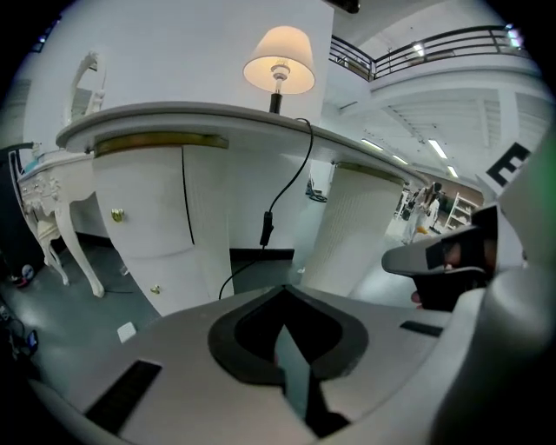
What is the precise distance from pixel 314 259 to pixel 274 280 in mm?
333

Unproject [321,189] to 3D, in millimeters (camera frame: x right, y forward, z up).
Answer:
(1189, 3645, 968)

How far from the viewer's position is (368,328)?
4.2 cm

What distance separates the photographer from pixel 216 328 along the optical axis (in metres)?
0.048

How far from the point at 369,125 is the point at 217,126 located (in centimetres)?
479.8

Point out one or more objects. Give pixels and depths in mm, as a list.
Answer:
- inline switch (267, 227): 221 mm

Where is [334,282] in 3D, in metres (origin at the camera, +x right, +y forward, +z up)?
(0.242, 0.534, -0.266)

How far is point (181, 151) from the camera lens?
0.636ft

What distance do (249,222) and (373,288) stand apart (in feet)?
3.584

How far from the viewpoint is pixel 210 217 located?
1.056 feet

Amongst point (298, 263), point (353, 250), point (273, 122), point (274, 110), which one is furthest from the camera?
point (298, 263)

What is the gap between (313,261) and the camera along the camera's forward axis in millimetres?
613

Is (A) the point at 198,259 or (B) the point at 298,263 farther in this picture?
(B) the point at 298,263

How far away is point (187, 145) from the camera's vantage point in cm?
19.9

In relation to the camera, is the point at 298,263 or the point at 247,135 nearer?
the point at 247,135

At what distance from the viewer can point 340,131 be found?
9.841 ft

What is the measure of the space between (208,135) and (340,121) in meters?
4.120

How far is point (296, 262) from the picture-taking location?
97.0 cm
